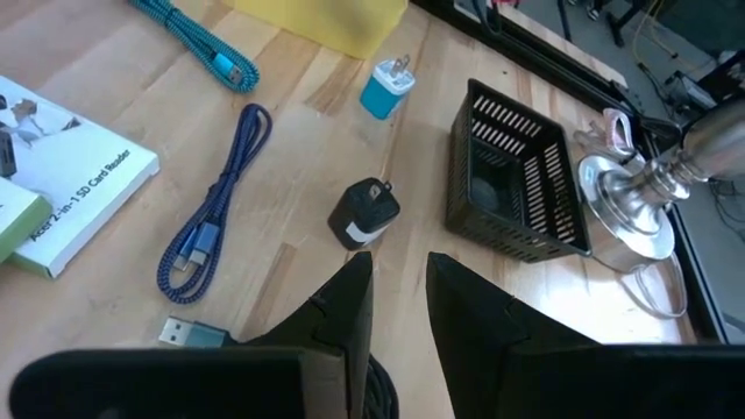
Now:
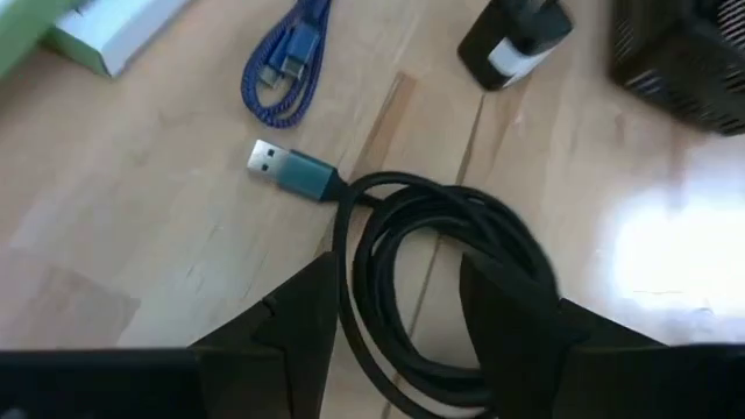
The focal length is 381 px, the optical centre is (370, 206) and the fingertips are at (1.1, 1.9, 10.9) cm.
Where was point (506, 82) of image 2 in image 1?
[363, 244]
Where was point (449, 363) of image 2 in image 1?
out of view
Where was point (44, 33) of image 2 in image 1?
[7, 257]
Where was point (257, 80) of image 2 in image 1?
[171, 267]
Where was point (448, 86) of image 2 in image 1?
[320, 250]
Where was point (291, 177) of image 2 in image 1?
[194, 342]
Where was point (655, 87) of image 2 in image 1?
[473, 234]
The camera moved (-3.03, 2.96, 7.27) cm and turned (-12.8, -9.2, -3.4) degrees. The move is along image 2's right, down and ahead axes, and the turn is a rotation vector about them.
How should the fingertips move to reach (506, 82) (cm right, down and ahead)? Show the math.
Same point in image 1: (363, 244)
Lens distortion: small
With the camera's turn undone = (363, 244) rotated by (12.8, 9.2, 3.4) degrees = (425, 160)
Parallax in x = 425 - 506 = -81 px
Pixels from centre = 425 - 370 = 55 px
Depth = (focal length * move right - pixels from centre * move ahead) / parallax = (381 * (-3.03) - 55 * 7.27) / (-81) = (-1154.43 - 399.85) / (-81) = -1554.28 / (-81) = 19.2 cm
Right of the camera = (x - centre x) * depth / focal length = (506 - 370) * 19.2 / 381 = 6.9 cm
Down from the camera = (y - centre y) * depth / focal length = (82 - 206) * 19.2 / 381 = -6.2 cm
Offset = (right, down, depth) - fingertips = (6.9, -6.2, 19.2) - (1.1, 1.9, 10.9) = (5.8, -8.1, 8.3) cm
Between the fingers? no
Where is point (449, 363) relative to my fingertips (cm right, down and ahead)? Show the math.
Same point in image 1: out of view, so can't triangulate
Depth ~ 14.2 cm
Right of the camera = (x - centre x) * depth / focal length = (449 - 370) * 14.2 / 381 = 2.9 cm
Down from the camera = (y - centre y) * depth / focal length = (363 - 206) * 14.2 / 381 = 5.9 cm
Offset = (right, down, depth) - fingertips = (2.9, 5.9, 14.2) - (1.1, 1.9, 10.9) = (1.8, 4.0, 3.3) cm
Between the fingers? no
